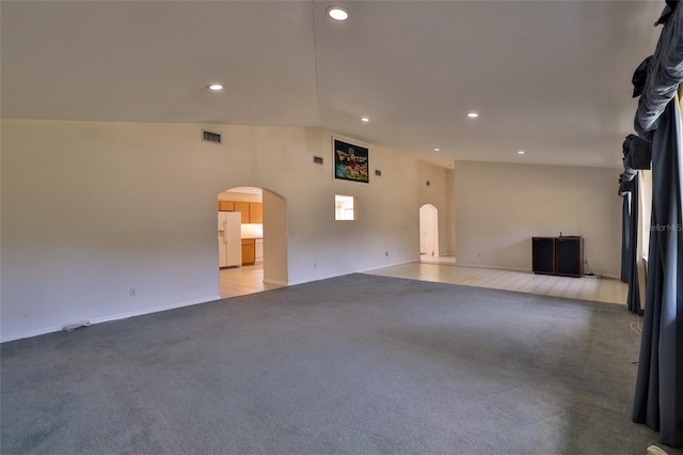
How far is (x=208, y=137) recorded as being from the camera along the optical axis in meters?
5.80

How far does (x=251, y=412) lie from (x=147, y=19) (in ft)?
9.75

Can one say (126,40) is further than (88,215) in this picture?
No

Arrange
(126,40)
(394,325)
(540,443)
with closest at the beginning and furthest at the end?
(540,443), (126,40), (394,325)

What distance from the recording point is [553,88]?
336 cm

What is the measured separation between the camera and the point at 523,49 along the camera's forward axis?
2.67 m

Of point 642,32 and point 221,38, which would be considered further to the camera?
point 221,38

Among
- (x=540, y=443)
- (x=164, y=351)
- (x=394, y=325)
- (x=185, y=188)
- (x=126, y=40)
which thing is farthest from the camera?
(x=185, y=188)

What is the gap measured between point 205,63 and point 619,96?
418cm

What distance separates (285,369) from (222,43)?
118 inches

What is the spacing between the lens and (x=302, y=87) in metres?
4.37

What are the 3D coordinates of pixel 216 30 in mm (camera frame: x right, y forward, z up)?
(-1041, 2773, 1635)

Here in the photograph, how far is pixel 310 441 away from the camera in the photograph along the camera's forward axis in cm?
203

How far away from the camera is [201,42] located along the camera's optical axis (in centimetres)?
294

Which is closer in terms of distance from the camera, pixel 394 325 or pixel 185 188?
pixel 394 325

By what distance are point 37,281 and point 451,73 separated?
5.50 m

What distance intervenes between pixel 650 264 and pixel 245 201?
10.5 metres

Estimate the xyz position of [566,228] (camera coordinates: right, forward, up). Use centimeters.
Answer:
(559, 832, -1)

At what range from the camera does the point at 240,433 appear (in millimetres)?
2115

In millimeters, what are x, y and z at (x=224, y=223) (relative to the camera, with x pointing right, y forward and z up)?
(-3413, 9758, 109)

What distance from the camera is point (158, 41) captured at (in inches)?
111

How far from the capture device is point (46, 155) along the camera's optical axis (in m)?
4.29

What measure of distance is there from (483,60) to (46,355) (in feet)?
17.1
